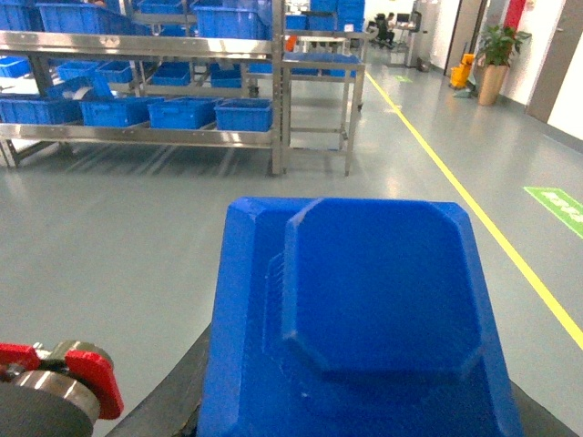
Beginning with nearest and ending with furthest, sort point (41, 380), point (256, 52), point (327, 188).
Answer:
point (41, 380)
point (256, 52)
point (327, 188)

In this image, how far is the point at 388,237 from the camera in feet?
0.214

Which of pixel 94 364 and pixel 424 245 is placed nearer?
pixel 424 245

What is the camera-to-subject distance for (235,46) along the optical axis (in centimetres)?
214.4

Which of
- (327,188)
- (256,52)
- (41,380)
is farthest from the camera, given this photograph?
(327,188)

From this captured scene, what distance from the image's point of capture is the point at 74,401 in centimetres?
33.9

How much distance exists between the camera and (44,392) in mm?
326

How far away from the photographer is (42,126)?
7.777ft

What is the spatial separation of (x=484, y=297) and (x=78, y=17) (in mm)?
2682

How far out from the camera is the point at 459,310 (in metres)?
0.061

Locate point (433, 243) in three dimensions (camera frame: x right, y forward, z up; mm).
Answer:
(23, 65, -3)

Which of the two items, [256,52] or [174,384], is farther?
[256,52]

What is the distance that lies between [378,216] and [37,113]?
2937mm

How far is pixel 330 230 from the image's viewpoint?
63 mm

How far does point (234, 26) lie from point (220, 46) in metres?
0.136

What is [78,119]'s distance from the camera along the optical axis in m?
2.578

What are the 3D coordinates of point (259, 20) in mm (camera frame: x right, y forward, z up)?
(-250, 2205, 1253)

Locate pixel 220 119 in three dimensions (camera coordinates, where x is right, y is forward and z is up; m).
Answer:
(-0.522, 2.408, 0.711)

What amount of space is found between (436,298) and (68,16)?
2.702m

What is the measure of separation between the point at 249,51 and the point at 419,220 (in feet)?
7.735

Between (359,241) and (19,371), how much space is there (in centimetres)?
41.9

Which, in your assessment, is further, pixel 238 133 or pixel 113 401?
pixel 238 133

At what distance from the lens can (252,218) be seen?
0.066 m
